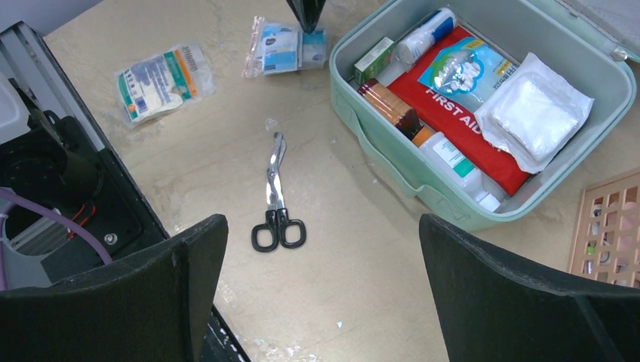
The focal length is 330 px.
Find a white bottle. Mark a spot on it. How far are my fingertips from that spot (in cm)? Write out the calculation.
Where the fingertips would meet: pixel (322, 220), depth ≈ 15.0 cm
White bottle: pixel (463, 173), depth ≈ 33.4 cm
Forward = object depth - fingertip depth = 33.4 - 15.0 = 18.4 cm
Right of the fingertips ≈ 14.1 cm
Down from the fingertips ≈ -2.8 cm
Total distance = √(forward² + right² + down²) = √(18.4² + 14.1² + (-2.8)²) = 23.3 cm
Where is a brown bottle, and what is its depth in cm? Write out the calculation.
Pixel: (401, 115)
Edge pixels: (364, 83), (417, 129)
Apparent size = √((417 - 364)² + (129 - 83)²) = 70 px
Real size ≈ 7.9 cm
Depth = focal length × real size / apparent size = 330 × 7.9 / 70 = 37.2 cm
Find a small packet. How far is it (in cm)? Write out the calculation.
Pixel: (165, 82)
Edge pixels: (119, 101), (208, 64)
Apparent size = √((208 - 119)² + (101 - 64)²) = 96 px
Real size ≈ 12.6 cm
Depth = focal length × real size / apparent size = 330 × 12.6 / 96 = 43.3 cm
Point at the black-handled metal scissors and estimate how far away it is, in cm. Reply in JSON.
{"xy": [278, 222], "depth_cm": 38.2}
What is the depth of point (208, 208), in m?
0.395
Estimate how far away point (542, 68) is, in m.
0.365
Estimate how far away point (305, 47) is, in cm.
43.3
